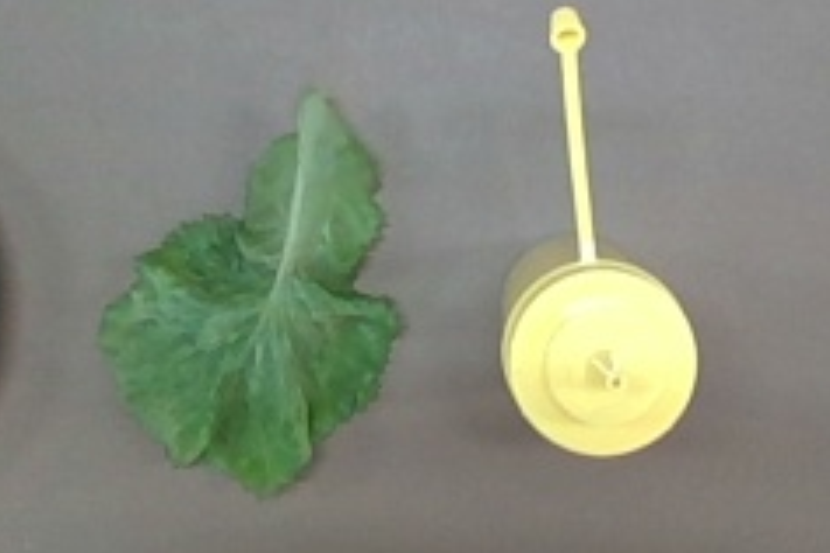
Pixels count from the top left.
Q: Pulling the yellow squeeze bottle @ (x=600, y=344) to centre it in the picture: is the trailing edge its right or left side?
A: Right.
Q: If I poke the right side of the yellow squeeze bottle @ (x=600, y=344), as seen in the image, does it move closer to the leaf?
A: Yes.
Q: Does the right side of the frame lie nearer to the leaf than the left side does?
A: No.
